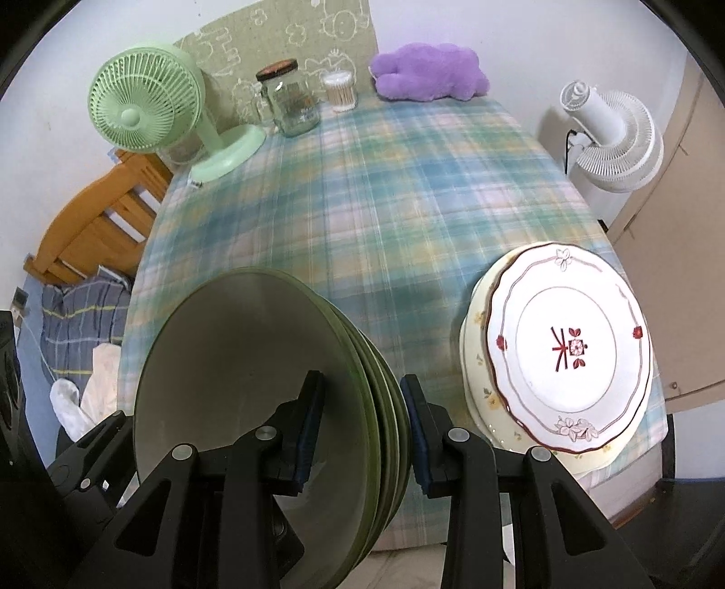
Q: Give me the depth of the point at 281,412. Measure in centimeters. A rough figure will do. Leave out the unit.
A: 9
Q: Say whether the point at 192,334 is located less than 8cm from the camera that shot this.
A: nope
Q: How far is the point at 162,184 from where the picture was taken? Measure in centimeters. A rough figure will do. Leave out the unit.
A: 51
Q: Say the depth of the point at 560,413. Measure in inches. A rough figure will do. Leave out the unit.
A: 7
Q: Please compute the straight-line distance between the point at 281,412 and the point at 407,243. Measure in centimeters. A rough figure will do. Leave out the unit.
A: 24
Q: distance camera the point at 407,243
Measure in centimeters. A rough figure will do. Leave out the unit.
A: 29
